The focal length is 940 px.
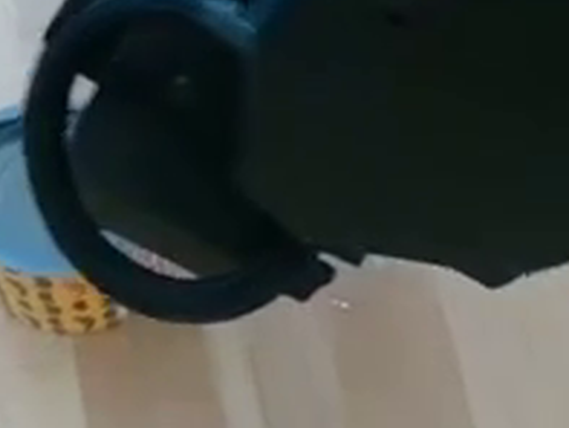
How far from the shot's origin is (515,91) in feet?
0.395

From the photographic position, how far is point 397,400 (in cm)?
36.5

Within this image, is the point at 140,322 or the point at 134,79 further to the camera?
the point at 140,322

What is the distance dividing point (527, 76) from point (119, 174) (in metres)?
0.081

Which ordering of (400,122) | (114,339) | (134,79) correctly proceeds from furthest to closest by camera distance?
(114,339) → (134,79) → (400,122)

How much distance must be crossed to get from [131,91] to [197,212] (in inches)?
0.91

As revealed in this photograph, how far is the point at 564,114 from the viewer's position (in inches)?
4.78

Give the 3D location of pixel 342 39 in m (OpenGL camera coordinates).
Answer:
(0.008, 0.022, -0.120)

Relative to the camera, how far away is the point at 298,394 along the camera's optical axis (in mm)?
362

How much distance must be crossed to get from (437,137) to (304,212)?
2.4cm

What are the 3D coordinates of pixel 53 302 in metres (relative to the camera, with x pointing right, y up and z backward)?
(-0.077, -0.031, -0.344)

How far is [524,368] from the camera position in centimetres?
37.5

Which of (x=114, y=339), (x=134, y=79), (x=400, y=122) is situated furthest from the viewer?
(x=114, y=339)

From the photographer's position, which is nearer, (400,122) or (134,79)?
(400,122)

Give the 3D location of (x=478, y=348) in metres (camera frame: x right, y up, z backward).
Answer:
(0.079, -0.055, -0.378)

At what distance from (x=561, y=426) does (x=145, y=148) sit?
255 mm

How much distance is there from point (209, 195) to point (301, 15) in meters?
0.061

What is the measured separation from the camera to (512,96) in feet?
0.398

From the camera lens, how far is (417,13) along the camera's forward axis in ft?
0.379

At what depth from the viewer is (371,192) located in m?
0.136

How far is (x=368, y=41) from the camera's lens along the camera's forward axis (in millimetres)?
120
